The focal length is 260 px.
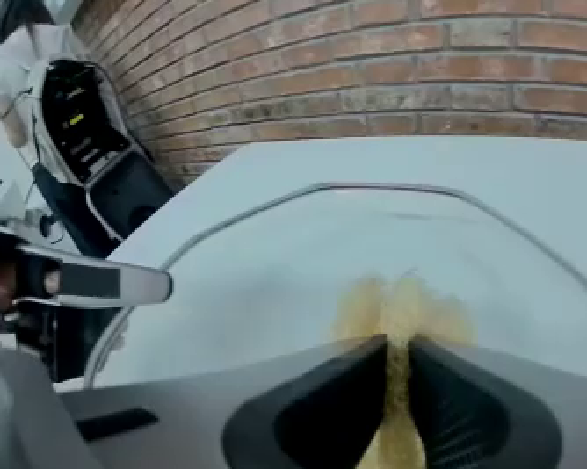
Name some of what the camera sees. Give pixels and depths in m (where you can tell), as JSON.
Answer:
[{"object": "wall", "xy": [535, 21], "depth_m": 0.232}, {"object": "scrubber", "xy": [399, 317]}]

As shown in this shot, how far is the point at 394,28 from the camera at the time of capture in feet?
1.296

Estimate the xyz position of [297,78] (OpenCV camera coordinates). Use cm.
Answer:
(-1.0, -37.4, 59.5)

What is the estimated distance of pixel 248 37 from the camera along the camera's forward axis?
59.8cm

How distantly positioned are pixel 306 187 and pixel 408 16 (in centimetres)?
37.8

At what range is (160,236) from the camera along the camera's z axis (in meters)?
0.445

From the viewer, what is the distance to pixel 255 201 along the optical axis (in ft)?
1.377

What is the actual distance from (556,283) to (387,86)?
497 mm

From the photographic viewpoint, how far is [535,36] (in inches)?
9.71

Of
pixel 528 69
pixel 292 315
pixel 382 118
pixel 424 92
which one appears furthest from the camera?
pixel 382 118

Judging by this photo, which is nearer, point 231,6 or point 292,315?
point 292,315

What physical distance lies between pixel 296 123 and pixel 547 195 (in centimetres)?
62.0

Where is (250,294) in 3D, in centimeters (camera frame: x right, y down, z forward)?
(-4.5, 6.0, 28.2)

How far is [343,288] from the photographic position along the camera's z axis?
24.0 cm

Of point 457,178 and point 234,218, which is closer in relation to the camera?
point 457,178

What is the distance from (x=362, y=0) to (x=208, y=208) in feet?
1.571

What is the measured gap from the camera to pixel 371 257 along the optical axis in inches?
9.99

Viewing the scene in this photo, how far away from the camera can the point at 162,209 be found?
1.717 ft
